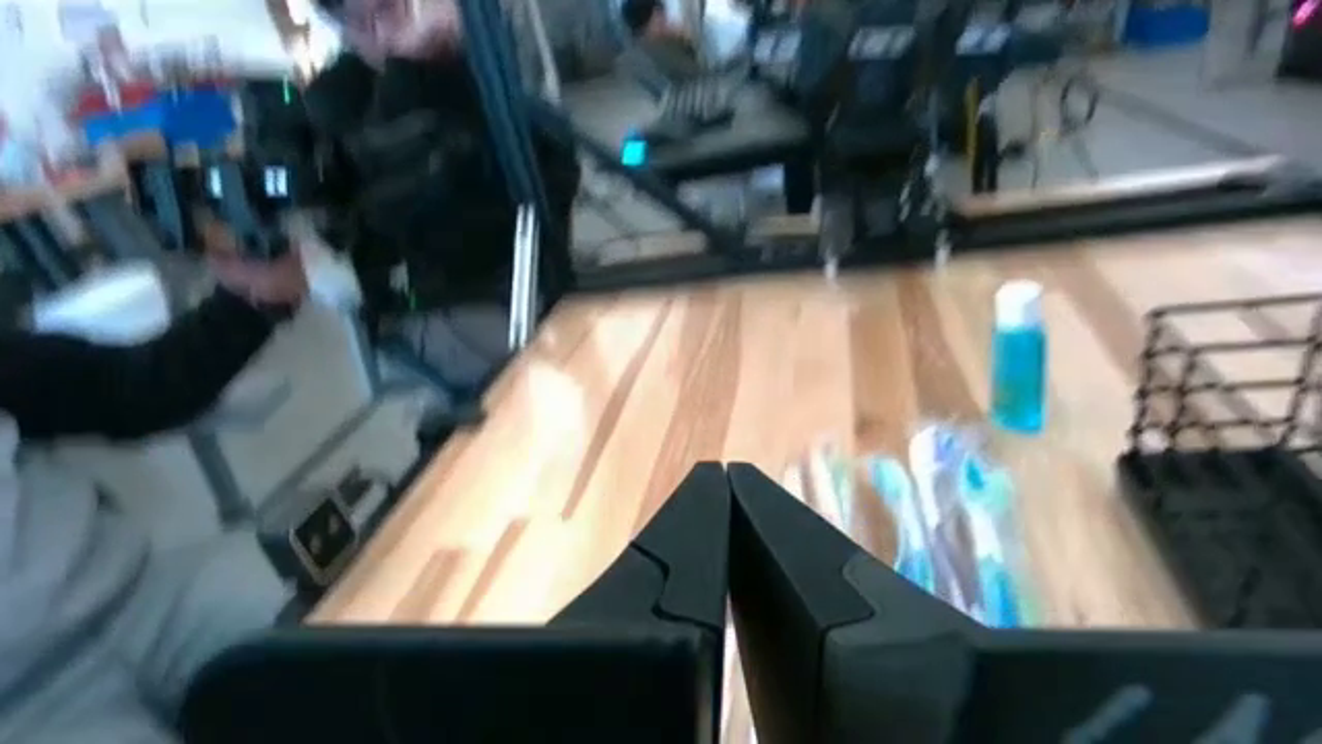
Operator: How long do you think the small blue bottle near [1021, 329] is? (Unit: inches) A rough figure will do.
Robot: roughly 4 in
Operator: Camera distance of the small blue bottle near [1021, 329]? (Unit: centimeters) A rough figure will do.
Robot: roughly 39 cm
